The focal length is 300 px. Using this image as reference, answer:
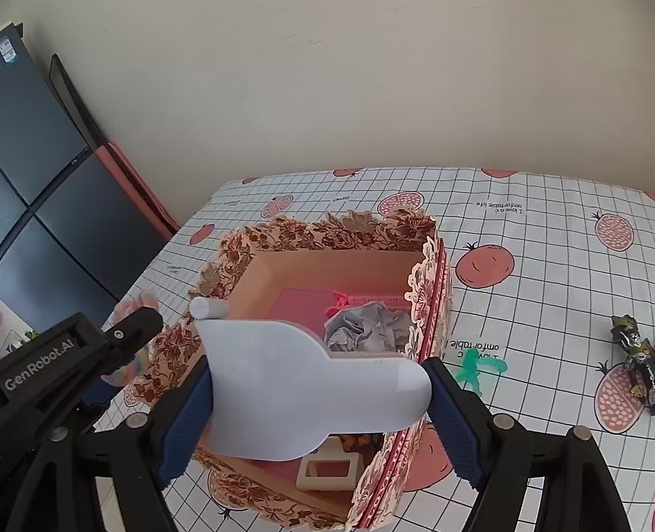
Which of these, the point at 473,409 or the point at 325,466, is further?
the point at 325,466

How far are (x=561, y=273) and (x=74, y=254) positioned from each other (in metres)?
1.627

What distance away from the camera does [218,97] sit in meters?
0.669

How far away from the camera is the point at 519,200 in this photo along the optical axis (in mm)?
353

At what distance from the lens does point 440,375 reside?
0.097 meters

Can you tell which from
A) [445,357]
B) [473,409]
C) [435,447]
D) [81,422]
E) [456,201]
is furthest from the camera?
[456,201]

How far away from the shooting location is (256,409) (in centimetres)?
9.8

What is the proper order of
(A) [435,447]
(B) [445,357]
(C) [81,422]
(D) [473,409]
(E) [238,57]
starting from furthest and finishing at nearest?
(E) [238,57]
(B) [445,357]
(A) [435,447]
(C) [81,422]
(D) [473,409]

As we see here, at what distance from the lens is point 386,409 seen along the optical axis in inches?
3.84

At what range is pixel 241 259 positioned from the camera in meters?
0.346

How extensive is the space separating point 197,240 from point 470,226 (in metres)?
0.556

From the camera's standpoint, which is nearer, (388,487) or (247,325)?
(247,325)

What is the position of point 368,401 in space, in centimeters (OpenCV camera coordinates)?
(1.4, 4.7, 9.8)

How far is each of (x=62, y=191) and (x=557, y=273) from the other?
5.371 ft

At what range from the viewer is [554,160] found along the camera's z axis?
385 millimetres

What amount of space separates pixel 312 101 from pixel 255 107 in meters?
0.167

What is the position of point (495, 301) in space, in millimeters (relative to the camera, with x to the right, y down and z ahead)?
(174, 36, 279)

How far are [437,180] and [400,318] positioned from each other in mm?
290

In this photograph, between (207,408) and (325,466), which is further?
(325,466)

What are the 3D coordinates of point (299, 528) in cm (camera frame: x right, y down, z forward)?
(-2.2, 23.2, 19.3)

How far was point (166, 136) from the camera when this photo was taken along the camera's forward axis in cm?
92.0

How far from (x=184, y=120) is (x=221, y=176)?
0.237 m

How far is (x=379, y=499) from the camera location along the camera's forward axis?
13.9 cm
